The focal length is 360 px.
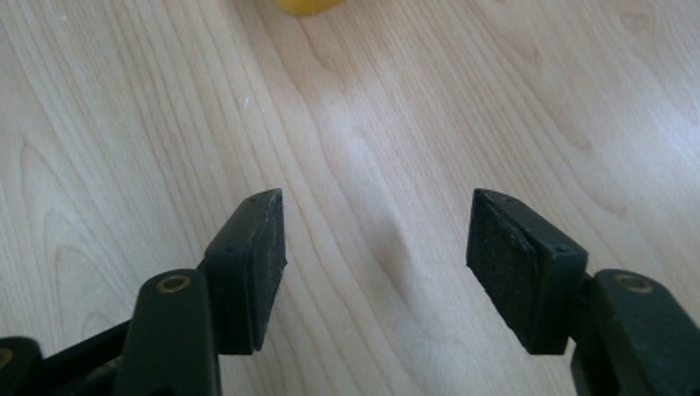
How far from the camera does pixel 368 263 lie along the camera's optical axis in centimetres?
15.0

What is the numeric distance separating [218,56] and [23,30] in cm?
8.4

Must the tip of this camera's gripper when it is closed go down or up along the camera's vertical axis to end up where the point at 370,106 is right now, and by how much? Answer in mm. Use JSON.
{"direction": "up", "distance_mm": 48}

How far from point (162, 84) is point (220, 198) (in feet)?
0.19

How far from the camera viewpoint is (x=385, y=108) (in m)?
0.16

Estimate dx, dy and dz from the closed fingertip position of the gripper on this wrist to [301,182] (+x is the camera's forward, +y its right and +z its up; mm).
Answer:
(41, -29, 13)

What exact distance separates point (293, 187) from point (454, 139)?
0.07m

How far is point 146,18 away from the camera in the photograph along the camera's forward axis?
160 mm

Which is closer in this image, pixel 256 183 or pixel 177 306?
pixel 177 306

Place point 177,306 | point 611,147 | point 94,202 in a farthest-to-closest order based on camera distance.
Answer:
point 611,147, point 94,202, point 177,306

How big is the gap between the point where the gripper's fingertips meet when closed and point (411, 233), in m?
0.05

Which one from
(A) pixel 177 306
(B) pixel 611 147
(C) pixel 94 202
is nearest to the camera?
(A) pixel 177 306

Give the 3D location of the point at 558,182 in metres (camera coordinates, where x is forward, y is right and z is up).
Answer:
(0.162, 0.095, 0.007)

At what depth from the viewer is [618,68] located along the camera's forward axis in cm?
17.3

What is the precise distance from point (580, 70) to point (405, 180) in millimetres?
104

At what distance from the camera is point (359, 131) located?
0.16 meters

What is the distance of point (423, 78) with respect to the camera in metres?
0.17

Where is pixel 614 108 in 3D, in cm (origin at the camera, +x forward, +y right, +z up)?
(17.0, 12.7, 4.3)

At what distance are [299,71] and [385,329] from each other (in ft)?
0.39

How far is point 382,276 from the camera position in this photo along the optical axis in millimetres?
150

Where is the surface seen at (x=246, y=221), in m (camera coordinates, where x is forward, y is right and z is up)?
(0.081, -0.023, -0.005)

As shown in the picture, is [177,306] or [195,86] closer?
[177,306]

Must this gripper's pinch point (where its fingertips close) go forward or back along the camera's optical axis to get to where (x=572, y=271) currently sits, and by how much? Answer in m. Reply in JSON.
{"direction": "back", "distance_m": 0.044}

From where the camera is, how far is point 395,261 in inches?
5.96

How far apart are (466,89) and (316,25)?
7.6cm

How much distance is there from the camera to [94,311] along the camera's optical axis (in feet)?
0.46

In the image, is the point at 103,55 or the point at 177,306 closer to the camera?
the point at 177,306
